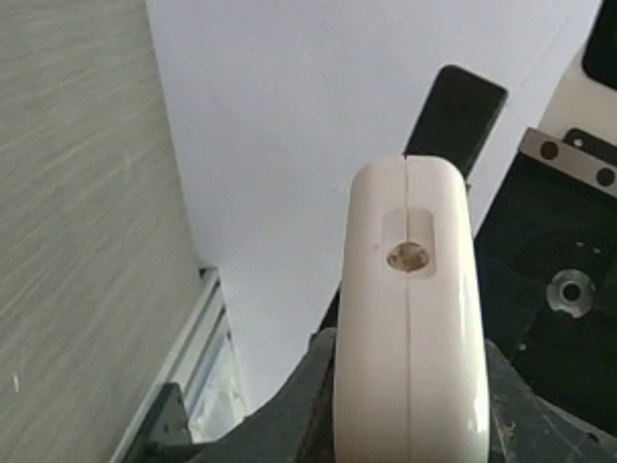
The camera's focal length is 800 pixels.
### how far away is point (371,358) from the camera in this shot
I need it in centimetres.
8.8 cm

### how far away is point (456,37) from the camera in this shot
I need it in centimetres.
72.4 cm

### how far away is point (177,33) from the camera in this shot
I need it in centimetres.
73.3 cm

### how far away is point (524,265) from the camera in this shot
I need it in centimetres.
25.2 cm

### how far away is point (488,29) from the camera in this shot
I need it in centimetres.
72.1 cm

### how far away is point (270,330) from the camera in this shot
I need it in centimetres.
83.5 cm

